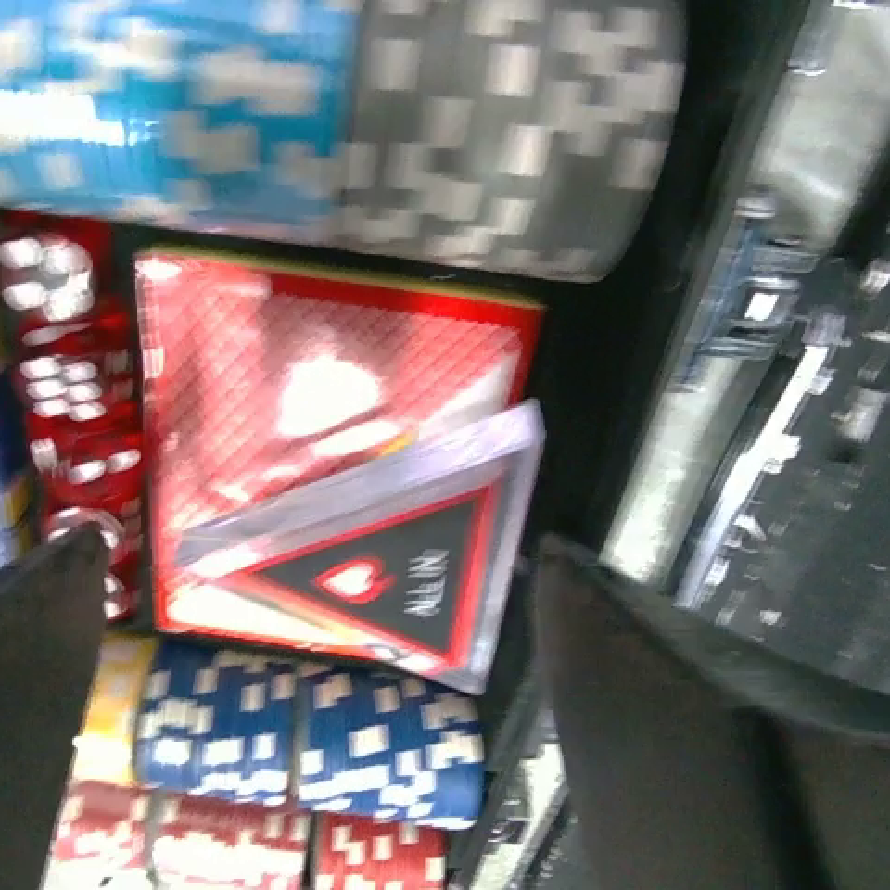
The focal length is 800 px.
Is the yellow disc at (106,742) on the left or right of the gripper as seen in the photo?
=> Hmm, left.
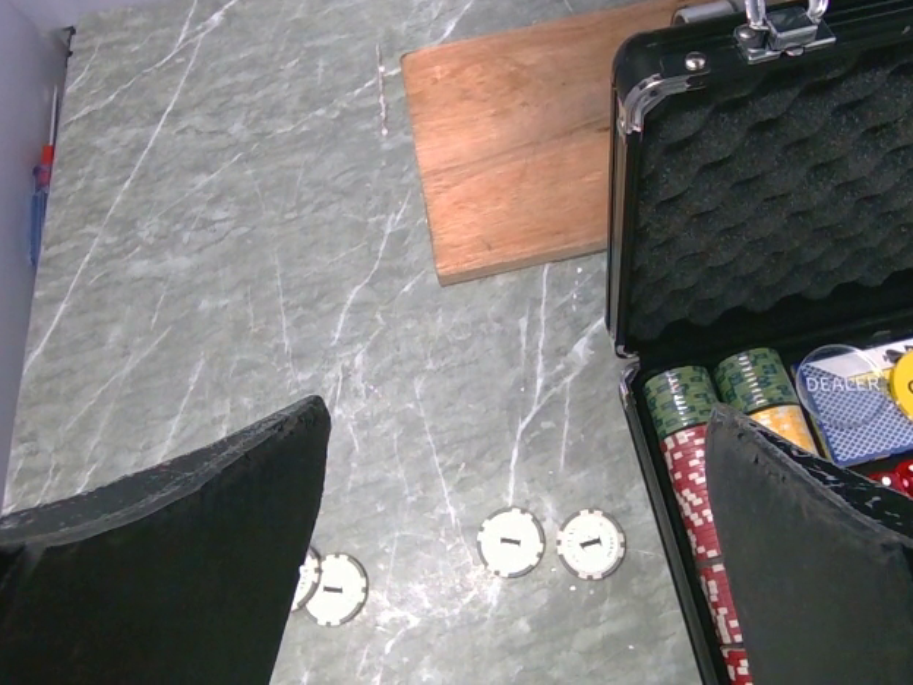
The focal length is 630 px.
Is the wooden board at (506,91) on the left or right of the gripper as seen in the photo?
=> Hmm, left.
